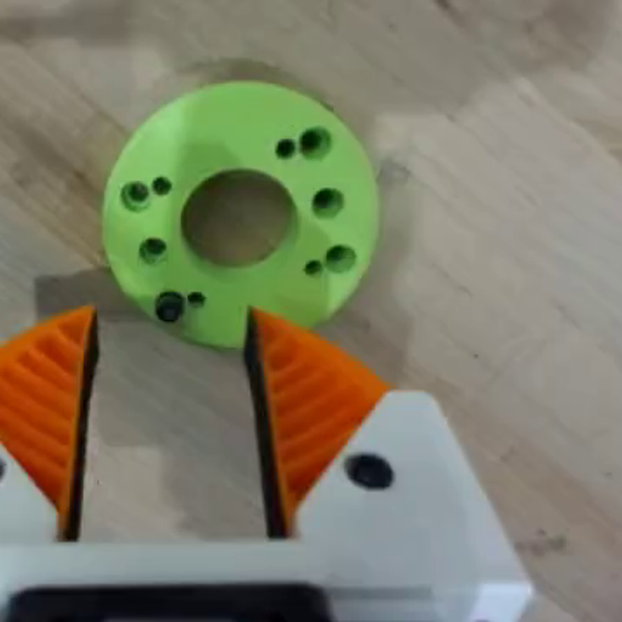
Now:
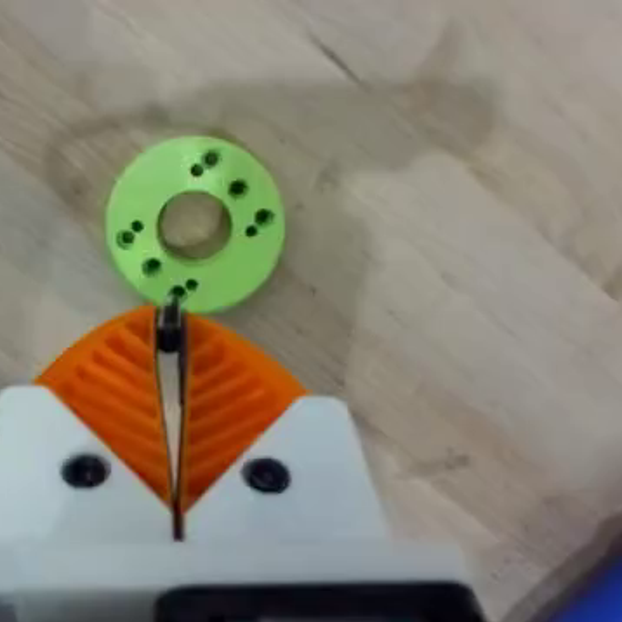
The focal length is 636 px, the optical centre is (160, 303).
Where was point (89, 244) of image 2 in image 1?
[45, 260]
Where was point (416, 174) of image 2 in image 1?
[532, 159]
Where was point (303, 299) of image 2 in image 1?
[350, 337]
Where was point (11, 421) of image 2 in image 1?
on the gripper
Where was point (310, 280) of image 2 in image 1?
[362, 311]
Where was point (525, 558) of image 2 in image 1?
out of view
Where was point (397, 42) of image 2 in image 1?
out of view
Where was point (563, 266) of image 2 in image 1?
out of view
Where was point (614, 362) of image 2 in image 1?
out of view
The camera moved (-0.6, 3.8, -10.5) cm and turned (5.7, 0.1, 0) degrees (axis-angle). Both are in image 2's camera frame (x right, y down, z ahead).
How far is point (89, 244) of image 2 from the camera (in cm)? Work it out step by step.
Match in image 1: (45, 260)
Lens distortion: small
With the camera's turn undone = (45, 260) rotated by (-5.7, -0.1, 0) degrees = (44, 323)
Parallax in y = 323 - 244 = 79 px
Pixels from centre = 323 - 303 = 20 px
Depth = (focal length · move down - pixels from centre · move ahead) / parallax = (636 · 3.8 - 20 · (-10.5)) / 79 = (2416.8 - (-210)) / 79 = 2626.8 / 79 = 33.3 cm
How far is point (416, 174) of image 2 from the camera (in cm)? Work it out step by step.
Match in image 1: (532, 159)
Lens distortion: small
With the camera's turn undone = (532, 159) rotated by (-5.7, -0.1, 0) degrees = (524, 224)
Parallax in x = 524 - 416 = 108 px
Pixels from centre = 524 - 160 = 364 px
Depth = (focal length · move right - pixels from centre · move ahead) / parallax = (636 · (-0.6) - 364 · (-10.5)) / 108 = (-381.6 - (-3822)) / 108 = 3440.4 / 108 = 31.9 cm
